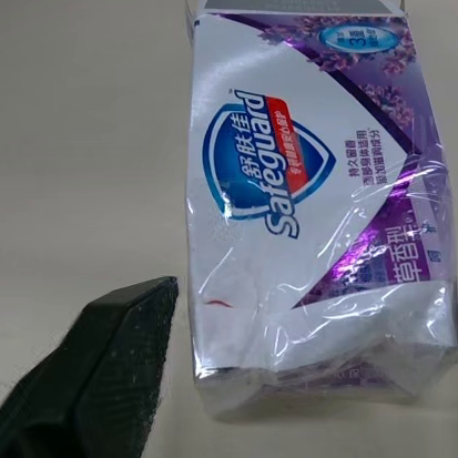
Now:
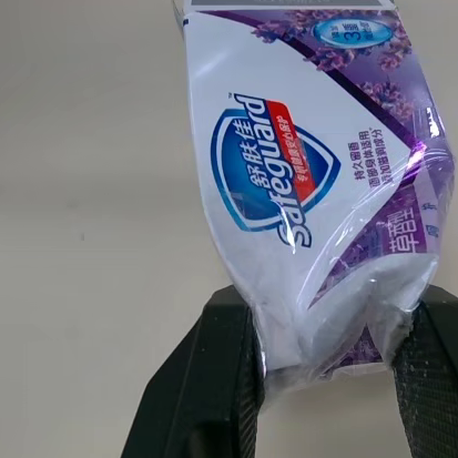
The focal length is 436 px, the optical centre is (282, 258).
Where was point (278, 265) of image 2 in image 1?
moved
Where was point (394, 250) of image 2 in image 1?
moved
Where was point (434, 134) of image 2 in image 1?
moved
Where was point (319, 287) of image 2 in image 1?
moved
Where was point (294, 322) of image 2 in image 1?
moved
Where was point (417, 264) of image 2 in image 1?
moved
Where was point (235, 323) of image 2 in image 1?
on the gripper
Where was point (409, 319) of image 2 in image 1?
moved
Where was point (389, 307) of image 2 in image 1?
moved
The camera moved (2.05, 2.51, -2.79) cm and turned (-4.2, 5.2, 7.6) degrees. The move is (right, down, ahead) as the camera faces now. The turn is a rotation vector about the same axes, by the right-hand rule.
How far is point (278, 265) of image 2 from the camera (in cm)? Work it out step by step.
Same point in image 1: it moved, so can't triangulate
Depth ~ 8.1 cm
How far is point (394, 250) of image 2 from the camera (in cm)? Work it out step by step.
Same point in image 1: it moved, so can't triangulate
Depth ~ 8.2 cm
